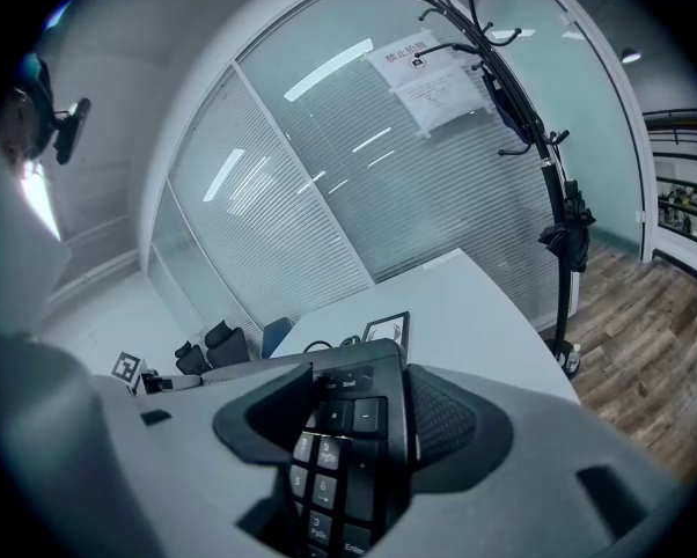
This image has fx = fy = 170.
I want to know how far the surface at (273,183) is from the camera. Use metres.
0.81 metres
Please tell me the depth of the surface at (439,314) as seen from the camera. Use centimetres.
43 centimetres
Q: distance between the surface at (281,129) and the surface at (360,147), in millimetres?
422 millimetres
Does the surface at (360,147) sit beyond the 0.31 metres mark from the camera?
yes
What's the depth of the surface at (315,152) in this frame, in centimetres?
69 centimetres
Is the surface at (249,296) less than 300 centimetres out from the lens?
yes
